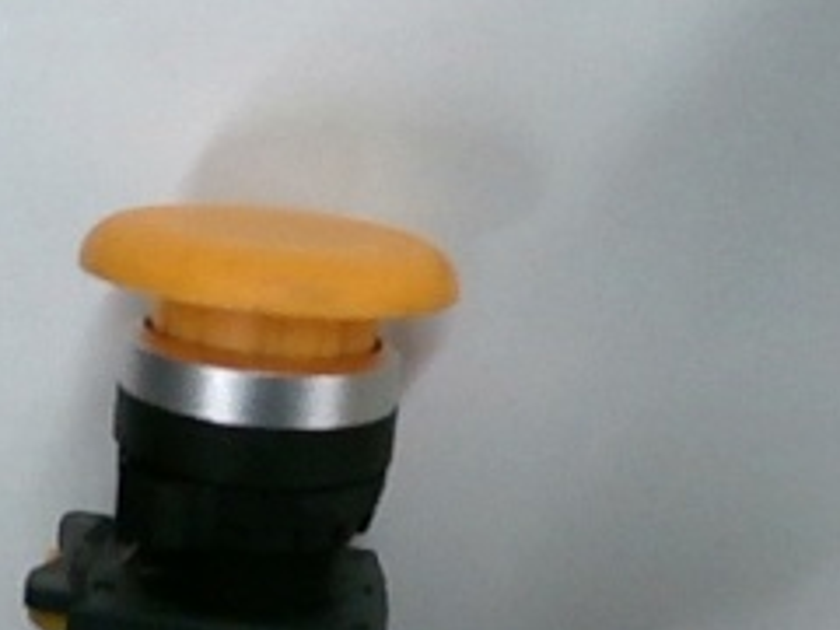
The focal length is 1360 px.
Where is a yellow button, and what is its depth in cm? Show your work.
Position in the image: (260, 285)
Edges: (87, 267), (445, 307)
Size in pixels = sqrt((445 - 87)**2 + (307 - 267)**2) = 360 px
Physical size ~ 3.6 cm
Depth = focal length * physical size / size in pixels = 1360 * 3.6 / 360 = 13.6 cm
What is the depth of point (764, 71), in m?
0.155
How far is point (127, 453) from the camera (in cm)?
13.7
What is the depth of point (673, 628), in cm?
16.6
